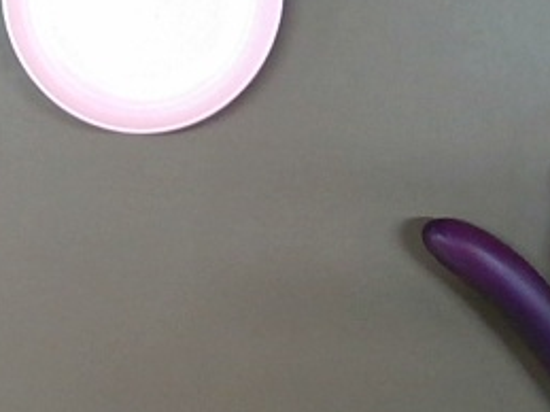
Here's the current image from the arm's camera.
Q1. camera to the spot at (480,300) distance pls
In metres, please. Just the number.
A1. 0.671

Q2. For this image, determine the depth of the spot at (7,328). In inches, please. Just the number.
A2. 24.6

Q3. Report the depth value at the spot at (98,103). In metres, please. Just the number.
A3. 0.589

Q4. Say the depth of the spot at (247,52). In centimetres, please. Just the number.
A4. 59.4

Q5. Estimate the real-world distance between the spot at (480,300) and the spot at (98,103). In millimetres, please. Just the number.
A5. 331

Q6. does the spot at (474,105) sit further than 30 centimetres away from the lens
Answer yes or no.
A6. yes

